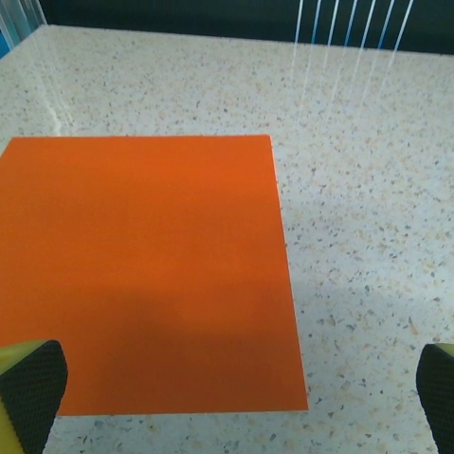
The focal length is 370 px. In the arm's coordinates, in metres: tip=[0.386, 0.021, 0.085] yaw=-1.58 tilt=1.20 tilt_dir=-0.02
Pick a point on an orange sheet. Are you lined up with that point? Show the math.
Orange sheet: pixel (135, 250)
Spot straight below the gripper: (234, 434)
Error right in the picture ≈ -0.059 m
Error up in the picture ≈ 0.093 m
Picture right, in the arm's axes = (cos(yaw), sin(yaw)) = (cos(-1.58), sin(-1.58)) = (-0.009, -1.000)
Picture up, in the arm's axes = (-sin(yaw), cos(yaw)) = (1.000, -0.009)
Move = error right × picture right + error up × picture up = -0.059 × (-0.009, -1.000) + 0.093 × (1.000, -0.009) = (0.094, 0.058) m
New position = tip + move = (0.386, 0.021) + (0.094, 0.058) = (0.480, 0.079) m
Distance to move = √(0.094² + 0.058²) = 0.110 m
Lined up (within 0.02 m)? 0.110 ≥ 0.02, so no
